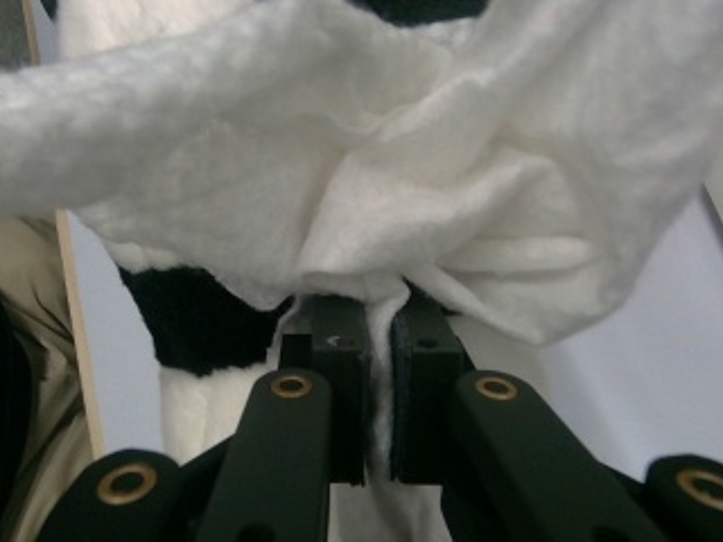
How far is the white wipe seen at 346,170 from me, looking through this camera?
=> 0.088 metres
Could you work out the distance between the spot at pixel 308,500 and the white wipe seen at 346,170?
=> 0.057 metres
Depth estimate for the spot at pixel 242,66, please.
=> 0.074 metres
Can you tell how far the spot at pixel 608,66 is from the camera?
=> 0.083 metres
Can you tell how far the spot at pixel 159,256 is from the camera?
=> 0.096 metres
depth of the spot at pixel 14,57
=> 1.171 metres
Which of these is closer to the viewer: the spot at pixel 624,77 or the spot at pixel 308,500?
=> The spot at pixel 308,500
